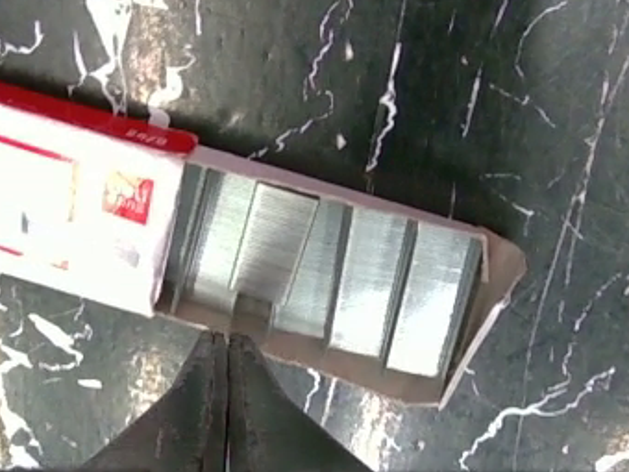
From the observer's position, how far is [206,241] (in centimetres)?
14.6

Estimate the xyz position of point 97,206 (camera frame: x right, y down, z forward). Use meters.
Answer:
(-0.044, -0.006, 0.142)

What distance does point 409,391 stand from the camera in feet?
0.525

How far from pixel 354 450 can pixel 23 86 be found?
0.114 meters

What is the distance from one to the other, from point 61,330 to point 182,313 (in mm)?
38

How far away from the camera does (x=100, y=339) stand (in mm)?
173

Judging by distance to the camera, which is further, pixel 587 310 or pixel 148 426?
pixel 587 310

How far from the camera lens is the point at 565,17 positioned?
5.00 inches

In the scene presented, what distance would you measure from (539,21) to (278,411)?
0.079 meters

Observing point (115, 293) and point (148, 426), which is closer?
point (148, 426)

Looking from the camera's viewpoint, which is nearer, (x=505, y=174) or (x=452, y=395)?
(x=505, y=174)

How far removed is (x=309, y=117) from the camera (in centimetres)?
14.0

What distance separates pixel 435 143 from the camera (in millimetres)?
140

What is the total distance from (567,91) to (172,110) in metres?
0.073

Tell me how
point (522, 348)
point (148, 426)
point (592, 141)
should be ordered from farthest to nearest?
point (522, 348) → point (592, 141) → point (148, 426)

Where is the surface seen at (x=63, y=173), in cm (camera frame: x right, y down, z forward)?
(-5.0, -1.2, 13.9)

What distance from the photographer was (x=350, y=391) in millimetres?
171

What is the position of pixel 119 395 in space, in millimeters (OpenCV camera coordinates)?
(-50, 41, 180)

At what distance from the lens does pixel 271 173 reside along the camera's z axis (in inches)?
5.61

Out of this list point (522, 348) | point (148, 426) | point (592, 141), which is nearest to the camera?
point (148, 426)

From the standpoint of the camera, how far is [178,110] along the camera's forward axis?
0.143 meters

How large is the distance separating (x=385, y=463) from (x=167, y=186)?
3.54 inches
